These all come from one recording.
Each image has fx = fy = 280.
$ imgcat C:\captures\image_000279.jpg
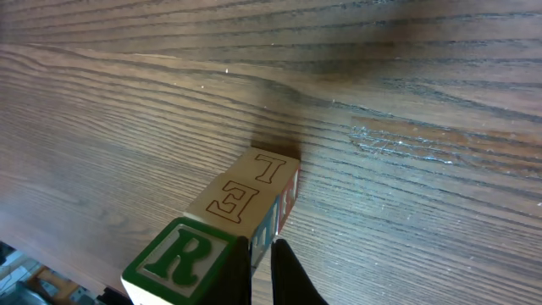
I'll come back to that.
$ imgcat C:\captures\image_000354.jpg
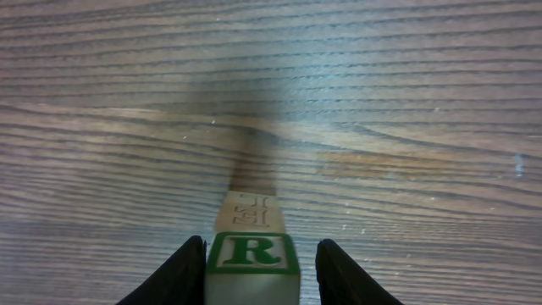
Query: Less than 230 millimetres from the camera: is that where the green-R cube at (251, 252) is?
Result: yes
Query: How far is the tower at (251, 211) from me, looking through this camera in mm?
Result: 136 millimetres
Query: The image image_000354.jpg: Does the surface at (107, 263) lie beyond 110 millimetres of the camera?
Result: yes
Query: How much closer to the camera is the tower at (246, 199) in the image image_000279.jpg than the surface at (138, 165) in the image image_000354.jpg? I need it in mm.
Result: 49 millimetres
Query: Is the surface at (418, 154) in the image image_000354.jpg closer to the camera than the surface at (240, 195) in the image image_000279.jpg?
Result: no
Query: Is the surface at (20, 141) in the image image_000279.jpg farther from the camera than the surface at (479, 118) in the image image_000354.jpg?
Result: yes
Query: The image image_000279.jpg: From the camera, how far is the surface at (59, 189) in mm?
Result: 304 millimetres
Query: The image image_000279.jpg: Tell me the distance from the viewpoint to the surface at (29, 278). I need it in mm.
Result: 1758 millimetres
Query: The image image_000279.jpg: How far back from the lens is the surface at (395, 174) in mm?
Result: 128 millimetres
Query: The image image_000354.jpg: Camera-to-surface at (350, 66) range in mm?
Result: 162 millimetres
